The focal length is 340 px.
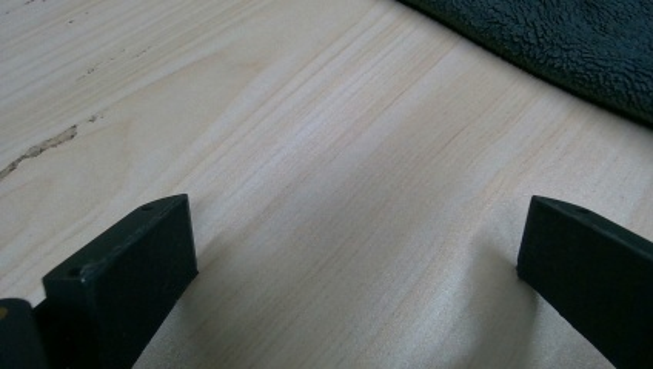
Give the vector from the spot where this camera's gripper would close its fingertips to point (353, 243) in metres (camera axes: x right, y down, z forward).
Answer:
(-0.002, 0.010, -0.013)

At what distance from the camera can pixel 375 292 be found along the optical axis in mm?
94

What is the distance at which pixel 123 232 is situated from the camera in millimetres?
64

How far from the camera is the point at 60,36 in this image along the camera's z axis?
0.463ft

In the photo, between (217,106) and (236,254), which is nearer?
(236,254)

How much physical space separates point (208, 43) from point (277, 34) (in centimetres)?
2.9

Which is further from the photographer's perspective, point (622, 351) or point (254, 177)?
point (254, 177)

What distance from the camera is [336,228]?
10.3cm

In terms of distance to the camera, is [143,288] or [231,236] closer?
[143,288]

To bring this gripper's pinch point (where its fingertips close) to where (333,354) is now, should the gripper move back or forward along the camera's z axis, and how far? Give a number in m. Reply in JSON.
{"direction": "back", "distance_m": 0.026}

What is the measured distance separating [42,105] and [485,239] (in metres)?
0.16

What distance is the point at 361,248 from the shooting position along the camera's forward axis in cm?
10.0

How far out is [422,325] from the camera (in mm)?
90

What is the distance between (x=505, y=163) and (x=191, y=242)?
0.10m

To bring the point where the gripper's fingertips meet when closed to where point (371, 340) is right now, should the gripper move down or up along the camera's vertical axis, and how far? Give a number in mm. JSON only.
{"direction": "down", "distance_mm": 34}

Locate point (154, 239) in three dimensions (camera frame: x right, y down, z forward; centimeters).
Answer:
(-3.5, 1.1, 6.8)

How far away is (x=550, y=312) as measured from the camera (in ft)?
0.30

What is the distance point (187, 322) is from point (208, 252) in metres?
0.02

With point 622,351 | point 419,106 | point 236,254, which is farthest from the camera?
point 419,106

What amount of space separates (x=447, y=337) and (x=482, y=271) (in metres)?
0.02

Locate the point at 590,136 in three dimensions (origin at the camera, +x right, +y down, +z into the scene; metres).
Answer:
(0.094, -0.017, 0.118)

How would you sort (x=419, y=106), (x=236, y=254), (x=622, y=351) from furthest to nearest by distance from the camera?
(x=419, y=106), (x=236, y=254), (x=622, y=351)

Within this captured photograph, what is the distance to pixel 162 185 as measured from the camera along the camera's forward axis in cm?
10.9

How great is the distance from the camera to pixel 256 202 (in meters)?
0.11

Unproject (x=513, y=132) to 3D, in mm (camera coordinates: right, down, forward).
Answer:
(67, -19, 118)

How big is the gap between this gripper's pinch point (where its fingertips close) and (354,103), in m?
0.04

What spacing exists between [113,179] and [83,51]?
67mm
